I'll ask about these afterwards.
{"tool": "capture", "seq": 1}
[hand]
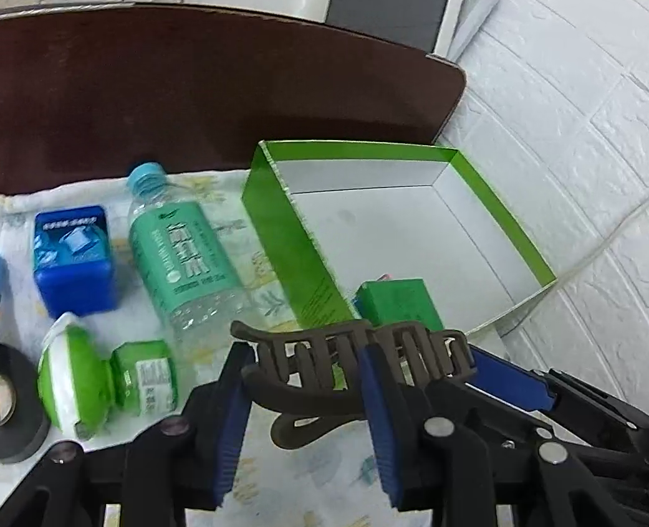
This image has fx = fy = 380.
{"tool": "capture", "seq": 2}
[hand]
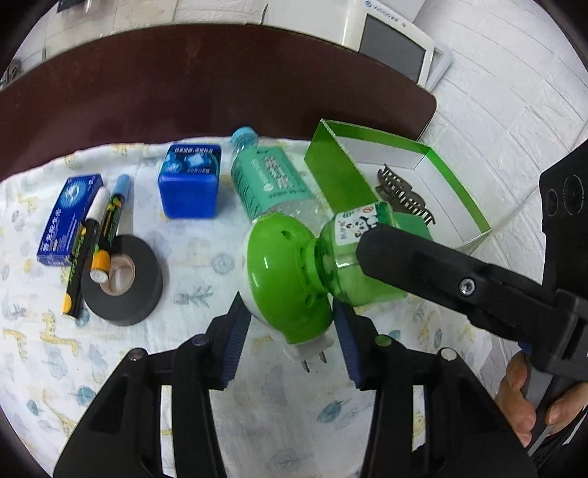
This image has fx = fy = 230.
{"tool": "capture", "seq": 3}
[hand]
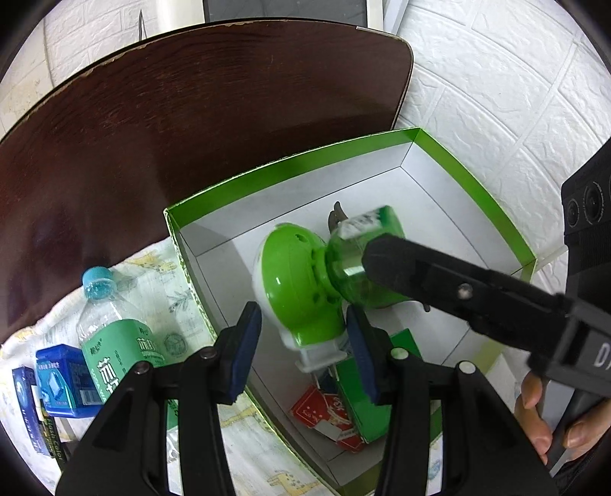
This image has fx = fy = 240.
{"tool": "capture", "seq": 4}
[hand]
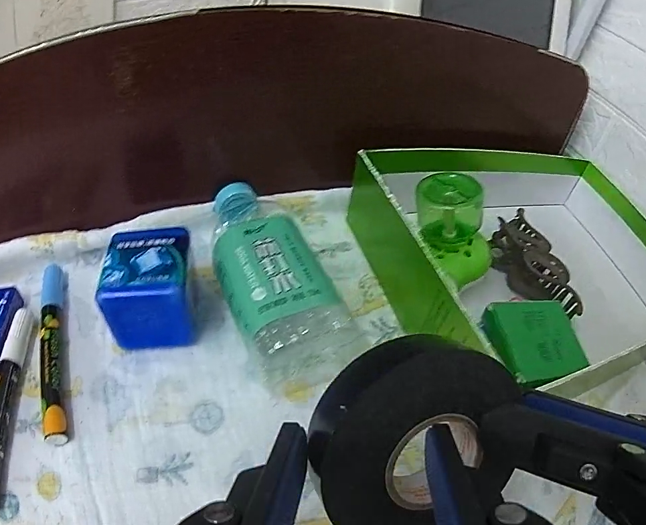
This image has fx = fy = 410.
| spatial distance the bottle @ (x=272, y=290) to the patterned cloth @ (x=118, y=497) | 0.14m. |
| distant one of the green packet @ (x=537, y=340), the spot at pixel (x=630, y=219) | The spot at pixel (x=630, y=219). |
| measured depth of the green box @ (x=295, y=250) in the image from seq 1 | 0.28m. |
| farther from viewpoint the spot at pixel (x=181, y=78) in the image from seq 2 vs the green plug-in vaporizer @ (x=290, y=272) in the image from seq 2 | The spot at pixel (x=181, y=78) in the image from seq 2. |
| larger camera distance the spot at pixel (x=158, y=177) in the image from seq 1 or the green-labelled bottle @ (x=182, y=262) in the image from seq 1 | The spot at pixel (x=158, y=177) in the image from seq 1. |
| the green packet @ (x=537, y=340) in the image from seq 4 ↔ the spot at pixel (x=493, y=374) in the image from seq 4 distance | 0.14m. |
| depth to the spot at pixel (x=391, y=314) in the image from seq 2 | 0.21m. |
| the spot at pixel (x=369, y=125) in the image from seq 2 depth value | 0.31m. |
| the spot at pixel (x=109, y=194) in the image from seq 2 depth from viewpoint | 0.17m. |
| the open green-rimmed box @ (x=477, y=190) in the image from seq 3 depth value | 0.20m. |
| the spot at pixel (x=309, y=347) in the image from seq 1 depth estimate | 0.14m. |
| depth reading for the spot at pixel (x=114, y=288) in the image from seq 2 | 0.14m. |
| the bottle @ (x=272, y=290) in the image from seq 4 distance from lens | 0.21m. |
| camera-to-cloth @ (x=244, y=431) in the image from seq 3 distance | 0.13m. |
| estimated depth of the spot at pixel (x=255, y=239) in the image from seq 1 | 0.33m. |
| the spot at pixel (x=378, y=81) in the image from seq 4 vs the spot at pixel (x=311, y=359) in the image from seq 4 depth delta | 0.07m. |
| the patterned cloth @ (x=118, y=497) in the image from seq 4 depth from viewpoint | 0.17m. |
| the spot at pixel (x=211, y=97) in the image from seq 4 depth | 0.25m. |
